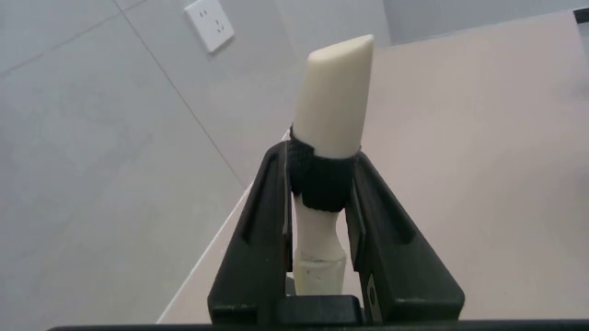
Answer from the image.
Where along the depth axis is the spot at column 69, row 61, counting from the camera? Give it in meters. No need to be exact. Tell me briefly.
In camera coordinates, the spot at column 69, row 61 has a depth of 0.39 meters.
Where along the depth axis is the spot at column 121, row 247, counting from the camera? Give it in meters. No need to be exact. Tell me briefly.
In camera coordinates, the spot at column 121, row 247 has a depth of 0.46 meters.
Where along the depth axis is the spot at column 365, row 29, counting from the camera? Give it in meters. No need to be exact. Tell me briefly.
In camera coordinates, the spot at column 365, row 29 has a depth of 1.15 meters.
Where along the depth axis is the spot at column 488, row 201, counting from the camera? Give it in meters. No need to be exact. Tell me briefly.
In camera coordinates, the spot at column 488, row 201 has a depth of 0.43 meters.
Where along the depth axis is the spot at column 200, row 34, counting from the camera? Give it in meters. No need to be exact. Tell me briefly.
In camera coordinates, the spot at column 200, row 34 has a depth of 0.55 meters.
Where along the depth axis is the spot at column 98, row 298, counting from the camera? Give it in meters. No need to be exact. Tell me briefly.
In camera coordinates, the spot at column 98, row 298 has a depth of 0.44 meters.
